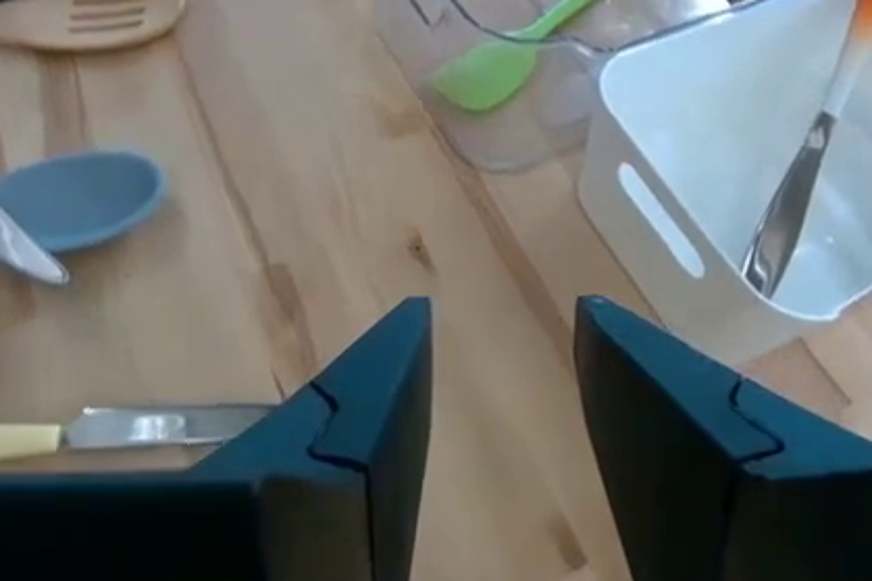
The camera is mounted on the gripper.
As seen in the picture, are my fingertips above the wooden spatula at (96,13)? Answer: No.
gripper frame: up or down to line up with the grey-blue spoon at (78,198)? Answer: Down.
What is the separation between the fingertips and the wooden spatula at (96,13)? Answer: 37.9 cm.
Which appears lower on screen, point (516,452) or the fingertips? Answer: Point (516,452).
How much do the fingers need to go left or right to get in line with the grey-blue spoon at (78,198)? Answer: 18.5 cm to the left.
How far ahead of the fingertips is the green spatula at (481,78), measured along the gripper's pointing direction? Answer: 29.7 cm.
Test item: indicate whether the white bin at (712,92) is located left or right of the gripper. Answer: Right.
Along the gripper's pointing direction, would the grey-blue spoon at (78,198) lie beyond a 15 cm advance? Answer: Yes.
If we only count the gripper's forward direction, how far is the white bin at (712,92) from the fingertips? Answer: 24.9 cm.
